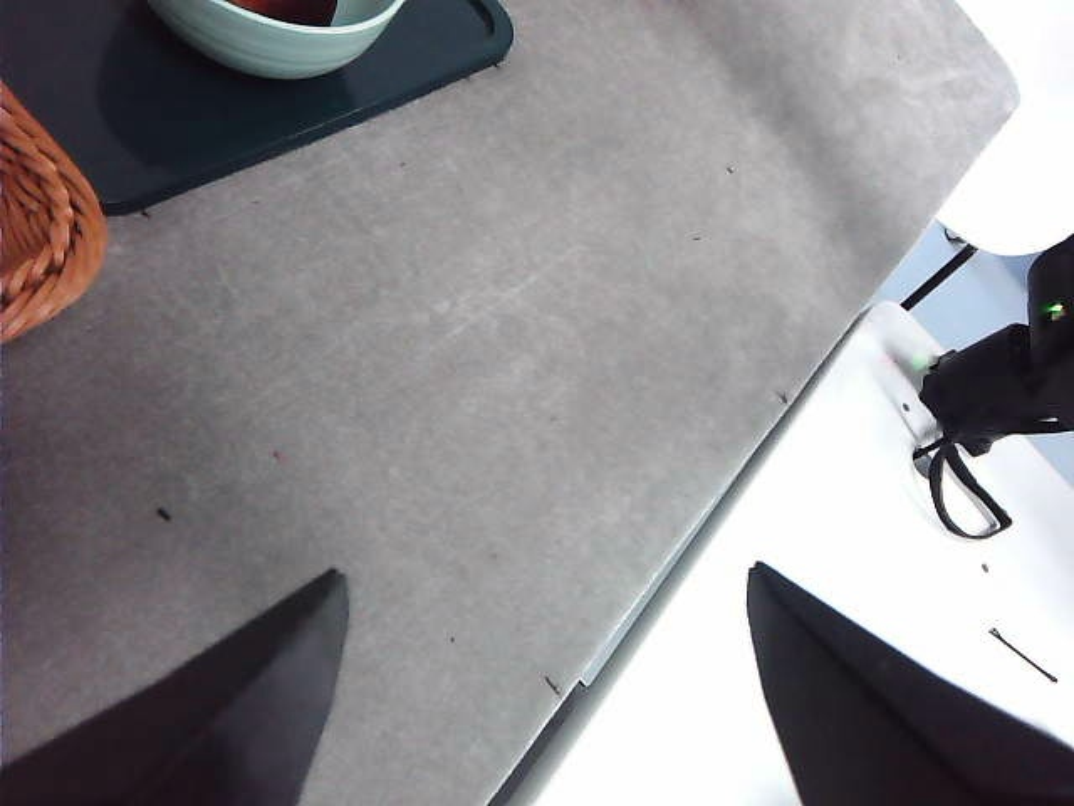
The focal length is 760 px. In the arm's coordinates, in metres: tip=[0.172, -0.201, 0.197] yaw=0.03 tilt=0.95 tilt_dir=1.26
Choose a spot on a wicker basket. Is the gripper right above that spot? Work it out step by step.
Wicker basket: pixel (54, 234)
Where the gripper would land: (339, 723)
Error right in the image ≈ -0.112 m
Error up in the image ≈ 0.118 m
Image right, in the arm's axes = (cos(yaw), sin(yaw)) = (cos(0.03), sin(0.03)) = (1.000, 0.030)
Image up, in the arm's axes = (-sin(yaw), cos(yaw)) = (-0.030, 1.000)
Move = error right · image right + error up · image up = -0.112 · (1.000, 0.030) + 0.118 · (-0.030, 1.000) = (-0.116, 0.115) m
Goal = tip + move = (0.172, -0.201) + (-0.116, 0.115) = (0.056, -0.086) m
Distance to move = √((-0.116)² + 0.115²) = 0.163 m
Lined up (within 0.02 m)? 0.163 ≥ 0.02, so no
